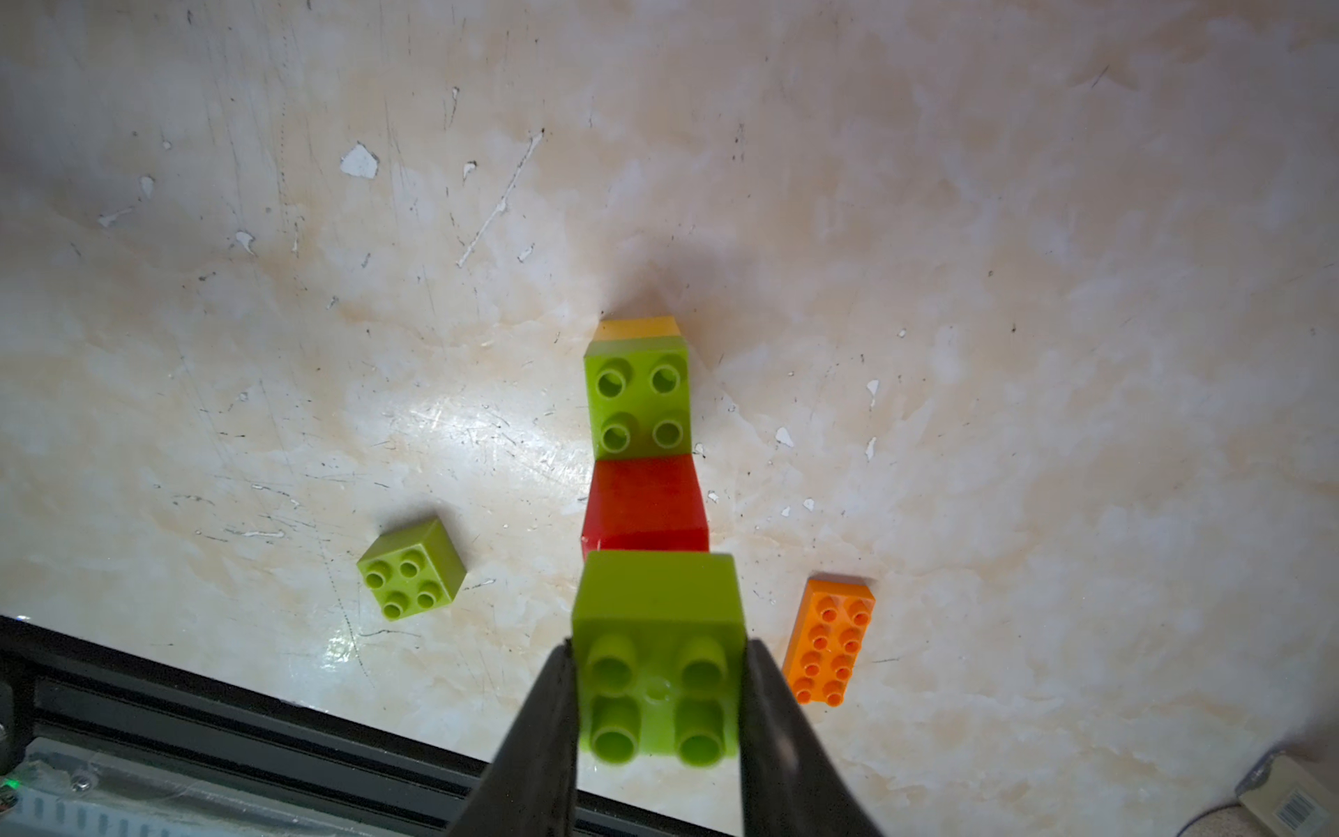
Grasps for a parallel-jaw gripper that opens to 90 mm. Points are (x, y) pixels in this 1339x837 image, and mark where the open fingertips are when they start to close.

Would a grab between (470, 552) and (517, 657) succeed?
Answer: No

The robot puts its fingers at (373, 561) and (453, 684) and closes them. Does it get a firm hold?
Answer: No

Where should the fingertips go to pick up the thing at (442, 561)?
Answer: [[375, 491], [452, 628]]

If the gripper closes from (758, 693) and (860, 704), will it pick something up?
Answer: No

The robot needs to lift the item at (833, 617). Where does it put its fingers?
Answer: [[772, 632], [874, 644]]

